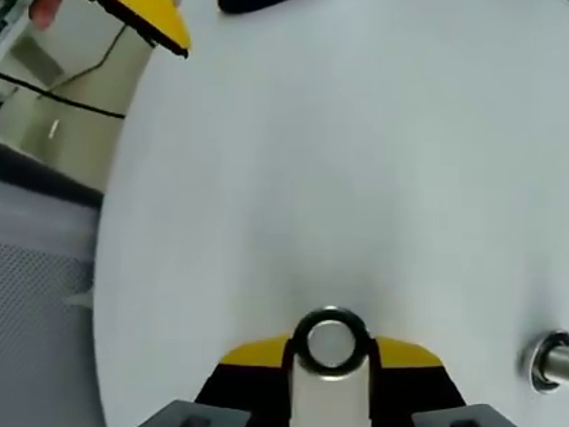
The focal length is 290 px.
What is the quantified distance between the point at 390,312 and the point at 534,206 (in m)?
0.104

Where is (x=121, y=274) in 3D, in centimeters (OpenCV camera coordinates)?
(-10.5, 3.8, 16.0)

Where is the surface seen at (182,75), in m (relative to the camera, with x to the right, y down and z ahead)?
(-0.082, -0.106, 0.196)

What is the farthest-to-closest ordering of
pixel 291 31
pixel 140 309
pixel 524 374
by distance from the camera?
pixel 291 31 → pixel 140 309 → pixel 524 374

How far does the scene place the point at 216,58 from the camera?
0.192 meters

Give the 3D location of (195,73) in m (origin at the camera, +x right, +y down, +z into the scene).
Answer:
(-0.069, -0.104, 0.192)

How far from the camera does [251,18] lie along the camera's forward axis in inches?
7.90

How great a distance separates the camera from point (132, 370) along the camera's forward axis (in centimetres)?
14.1

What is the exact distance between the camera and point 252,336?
13.3cm

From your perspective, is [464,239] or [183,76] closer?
[464,239]

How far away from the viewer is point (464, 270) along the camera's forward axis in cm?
11.9

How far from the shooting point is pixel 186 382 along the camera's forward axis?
13.3cm

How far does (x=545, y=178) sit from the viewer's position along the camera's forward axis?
0.387 feet

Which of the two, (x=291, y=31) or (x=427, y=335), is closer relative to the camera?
(x=427, y=335)

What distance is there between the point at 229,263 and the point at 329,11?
0.199 metres

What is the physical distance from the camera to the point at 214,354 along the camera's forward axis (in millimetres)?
134

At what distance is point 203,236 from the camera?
0.502ft

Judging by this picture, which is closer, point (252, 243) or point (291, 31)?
point (252, 243)

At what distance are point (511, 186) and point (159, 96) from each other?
246 mm

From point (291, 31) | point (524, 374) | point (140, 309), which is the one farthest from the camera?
point (291, 31)

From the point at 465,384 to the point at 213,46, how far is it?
0.279 metres

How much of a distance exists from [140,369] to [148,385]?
11 mm

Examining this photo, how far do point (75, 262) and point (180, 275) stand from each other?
104 millimetres
